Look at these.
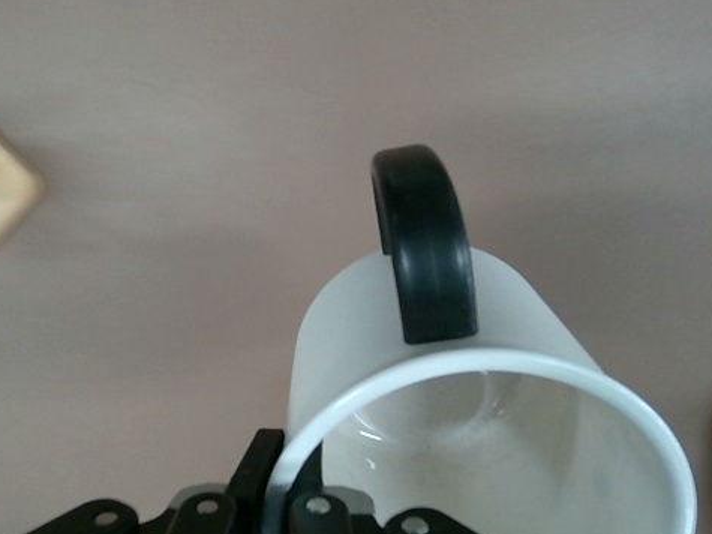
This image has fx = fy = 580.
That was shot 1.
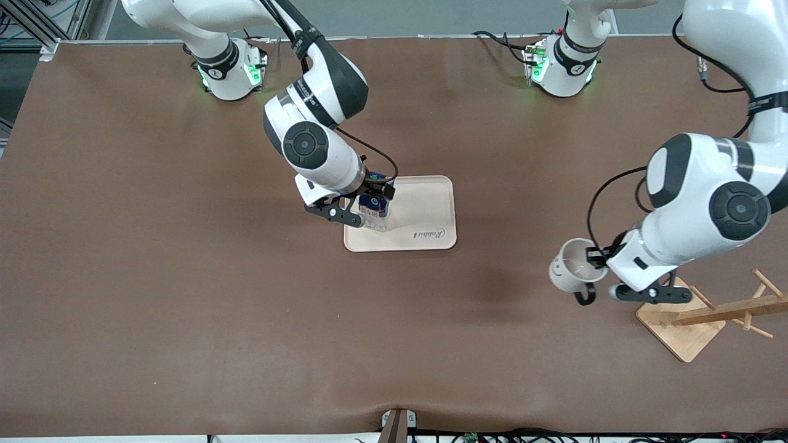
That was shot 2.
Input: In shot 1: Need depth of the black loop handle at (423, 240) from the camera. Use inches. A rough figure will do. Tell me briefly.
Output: It's 5 in away.
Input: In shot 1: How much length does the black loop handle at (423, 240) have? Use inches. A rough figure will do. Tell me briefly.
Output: I make the black loop handle at (423, 240) about 2 in.
